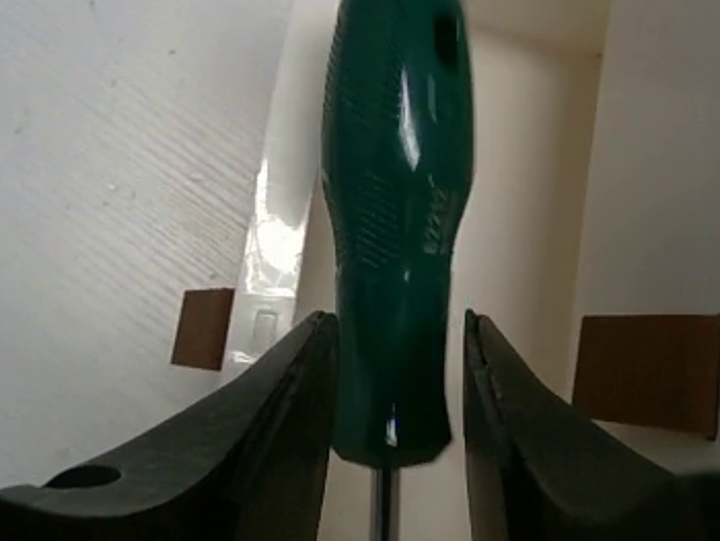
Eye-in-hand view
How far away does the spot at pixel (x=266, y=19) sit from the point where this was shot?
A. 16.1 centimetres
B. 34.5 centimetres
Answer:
B.
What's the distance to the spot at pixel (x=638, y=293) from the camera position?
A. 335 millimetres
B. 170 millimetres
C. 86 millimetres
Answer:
B.
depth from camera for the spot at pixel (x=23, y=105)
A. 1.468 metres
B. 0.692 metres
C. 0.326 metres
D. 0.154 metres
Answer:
C.
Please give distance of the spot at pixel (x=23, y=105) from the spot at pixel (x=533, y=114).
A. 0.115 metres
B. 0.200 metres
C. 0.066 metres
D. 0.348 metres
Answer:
B.
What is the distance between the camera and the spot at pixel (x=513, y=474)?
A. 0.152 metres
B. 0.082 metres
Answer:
B.
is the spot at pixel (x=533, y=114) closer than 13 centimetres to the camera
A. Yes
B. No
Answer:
B.
